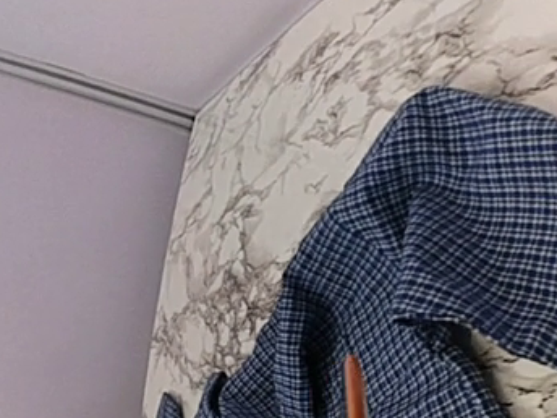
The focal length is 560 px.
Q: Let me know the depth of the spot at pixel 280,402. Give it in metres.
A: 0.356 m
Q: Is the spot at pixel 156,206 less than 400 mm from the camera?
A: No
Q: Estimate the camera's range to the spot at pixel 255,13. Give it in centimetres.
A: 64.2 cm
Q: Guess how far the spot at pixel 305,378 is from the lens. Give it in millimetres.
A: 341 mm
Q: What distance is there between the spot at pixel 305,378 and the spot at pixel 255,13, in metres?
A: 0.456 m
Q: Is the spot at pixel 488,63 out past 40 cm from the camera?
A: No
